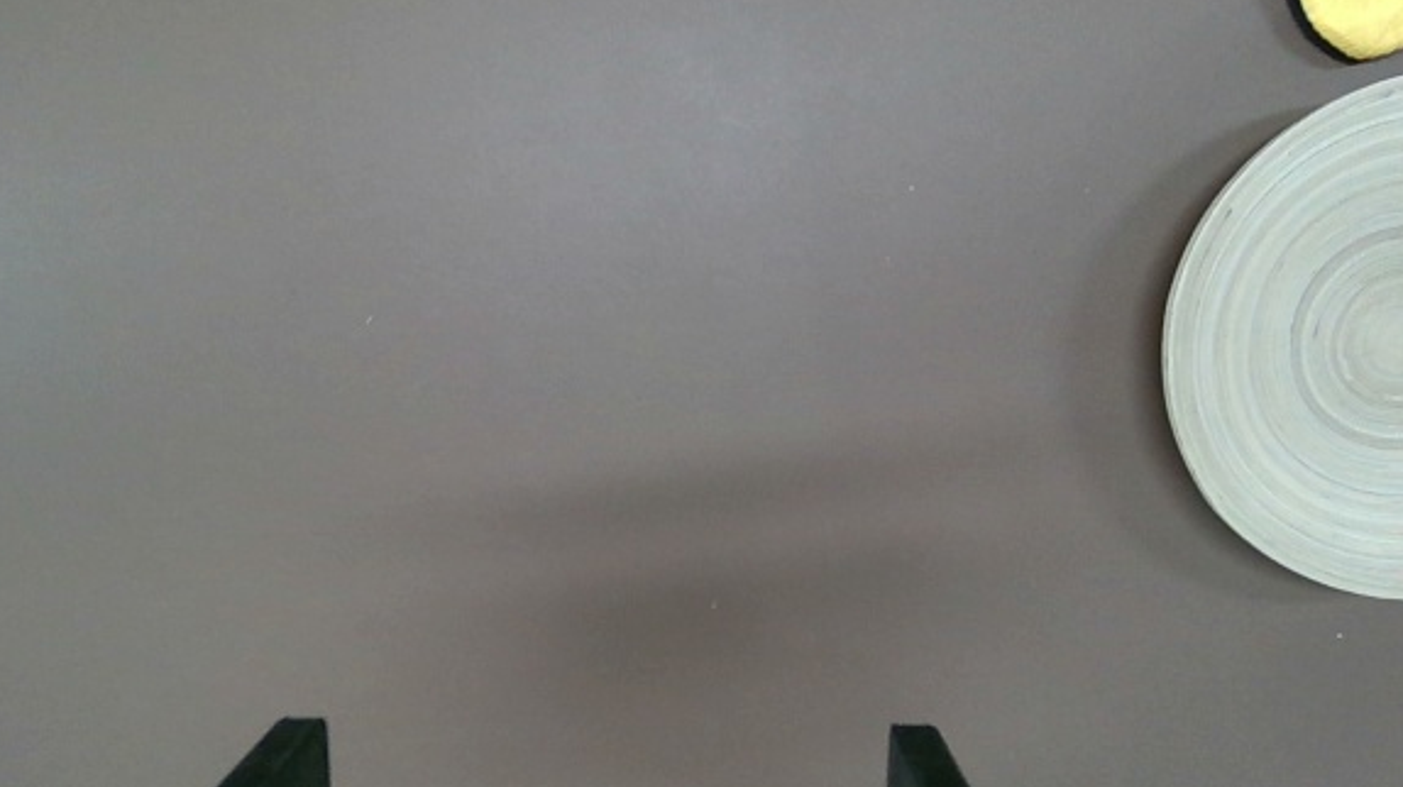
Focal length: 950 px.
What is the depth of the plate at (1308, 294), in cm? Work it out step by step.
Physical size: about 26.2 cm
Opposite edges: (1305, 120), (1305, 573)
Size in pixels = 573 - 120 = 453 px
Depth = focal length * physical size / size in pixels = 950 * 26.2 / 453 = 54.9 cm
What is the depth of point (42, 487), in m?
0.598
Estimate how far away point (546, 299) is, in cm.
56.9
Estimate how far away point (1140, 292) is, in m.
0.555
